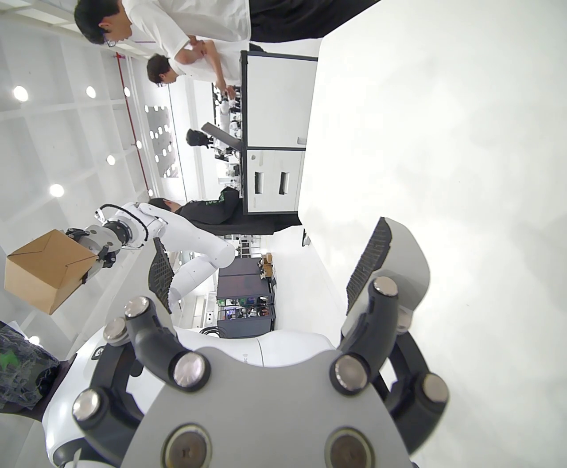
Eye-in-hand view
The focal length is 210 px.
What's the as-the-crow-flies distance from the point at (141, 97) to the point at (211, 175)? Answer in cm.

approx 334.7 centimeters

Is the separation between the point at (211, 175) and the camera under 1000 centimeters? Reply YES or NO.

YES

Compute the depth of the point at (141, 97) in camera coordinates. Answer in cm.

694.1 centimeters, roughly.

